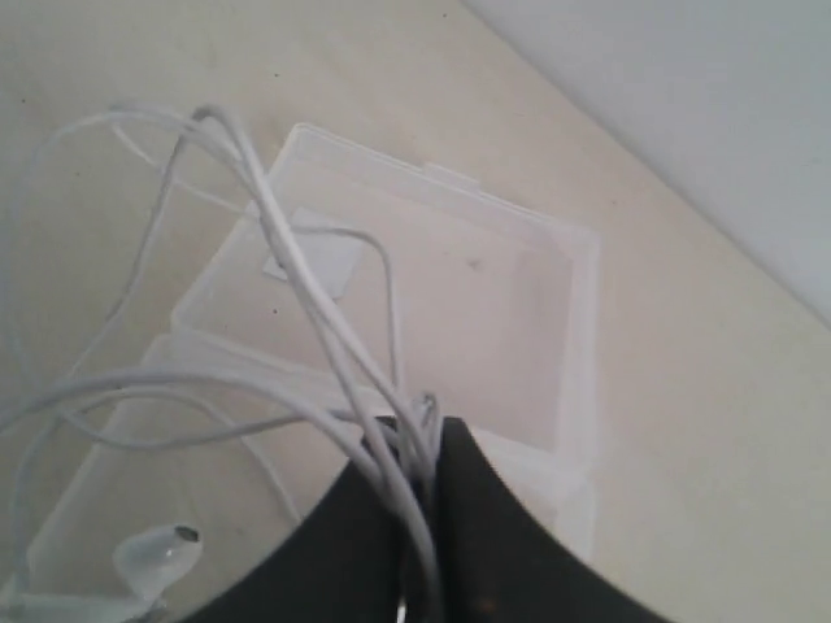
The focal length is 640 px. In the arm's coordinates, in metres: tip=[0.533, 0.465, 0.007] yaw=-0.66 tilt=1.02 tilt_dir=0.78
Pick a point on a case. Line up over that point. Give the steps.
Case: pixel (520, 326)
Going straight down, the gripper lands at: (377, 531)
Error right in the image ≈ 0.044 m
Error up in the image ≈ 0.069 m
Image right, in the arm's axes = (cos(yaw), sin(yaw)) = (cos(-0.66), sin(-0.66)) = (0.790, -0.613)
Image up, in the arm's axes = (-sin(yaw), cos(yaw)) = (0.613, 0.790)
Move = error right * image right + error up * image up = 0.044 * (0.790, -0.613) + 0.069 * (0.613, 0.790) = (0.077, 0.028) m
Goal = tip + move = (0.533, 0.465) + (0.077, 0.028) = (0.610, 0.493) m
Length of the move = sqrt(0.077^2 + 0.028^2) = 0.082 m
Lined up to begin with (within 0.02 m)? 0.082 >= 0.02, so no
